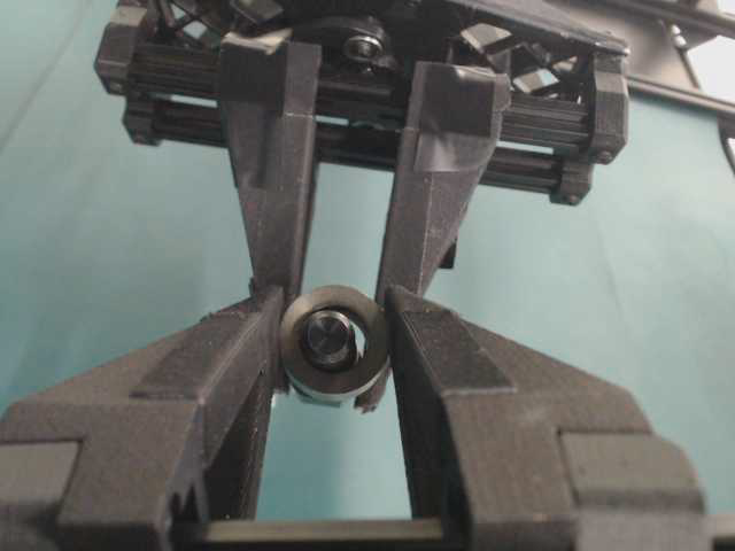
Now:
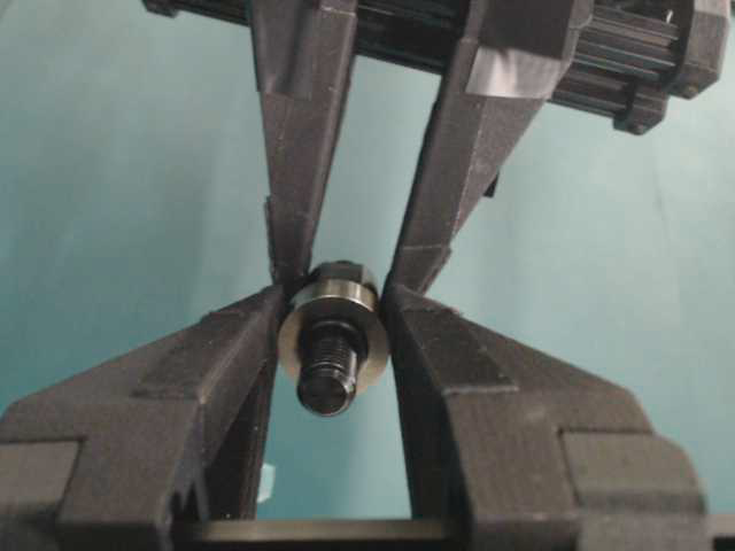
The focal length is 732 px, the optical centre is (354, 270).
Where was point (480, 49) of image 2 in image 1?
[422, 135]
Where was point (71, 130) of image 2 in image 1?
[68, 251]
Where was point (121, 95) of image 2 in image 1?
[112, 217]
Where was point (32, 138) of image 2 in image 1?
[33, 261]
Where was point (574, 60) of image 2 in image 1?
[502, 140]
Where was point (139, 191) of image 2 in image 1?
[134, 300]
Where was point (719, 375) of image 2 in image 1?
[698, 428]
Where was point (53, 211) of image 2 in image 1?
[54, 325]
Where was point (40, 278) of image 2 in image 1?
[45, 387]
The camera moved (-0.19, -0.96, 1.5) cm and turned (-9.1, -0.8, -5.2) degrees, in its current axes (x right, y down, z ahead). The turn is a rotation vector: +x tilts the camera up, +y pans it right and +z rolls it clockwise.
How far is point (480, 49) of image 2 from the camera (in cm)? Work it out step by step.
In image 1: (422, 135)
Lens distortion: small
Corrected for the turn = (422, 135) rotated by (9.1, 0.8, 5.2) degrees = (453, 18)
Parallax in y = 18 - 49 = -31 px
Pixels from centre = 18 - 270 = -252 px
Depth = (focal length × move down - pixels from centre × move ahead) / parallax = (732 × (-0.96) - (-252) × 1.5) / (-31) = (-702.72 - (-378)) / (-31) = -324.72 / (-31) = 10.5 cm
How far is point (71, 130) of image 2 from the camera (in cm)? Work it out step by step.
In image 1: (68, 251)
Lens distortion: small
Corrected for the turn = (68, 251) rotated by (9.1, 0.8, 5.2) degrees = (82, 108)
Parallax in y = 108 - 130 = -22 px
Pixels from centre = 108 - 270 = -162 px
Depth = (focal length × move down - pixels from centre × move ahead) / parallax = (732 × (-0.96) - (-162) × 1.5) / (-22) = (-702.72 - (-243)) / (-22) = -459.72 / (-22) = 20.9 cm
